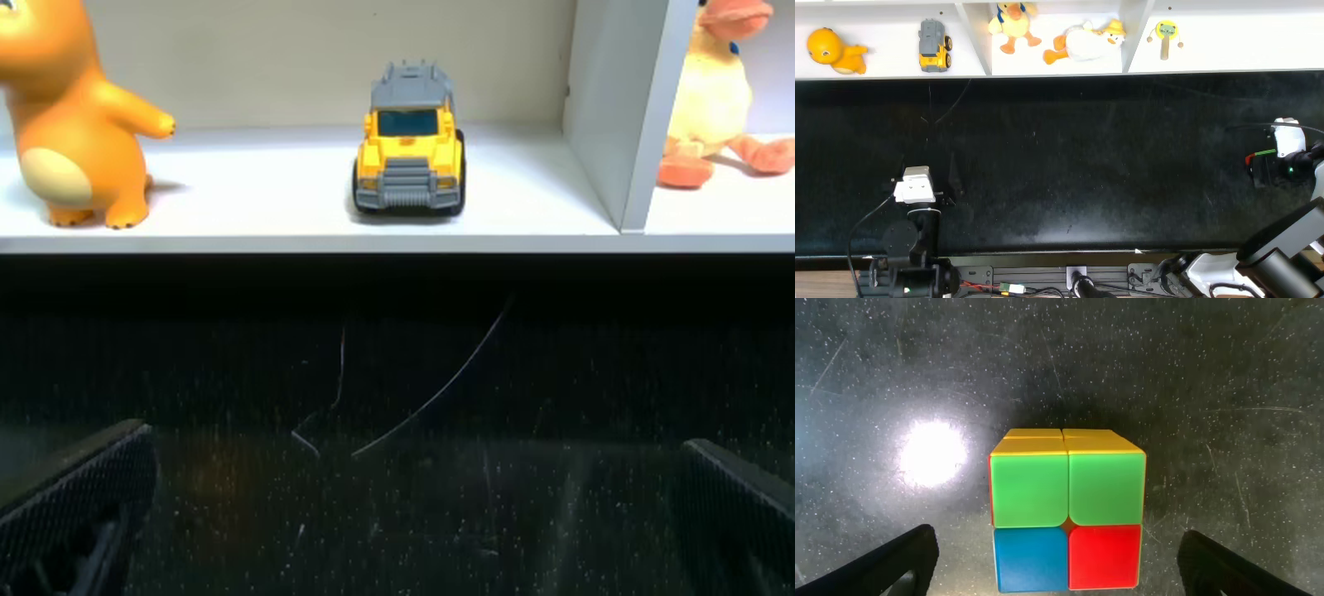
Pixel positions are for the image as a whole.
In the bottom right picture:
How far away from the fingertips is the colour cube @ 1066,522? About 0.013 m.
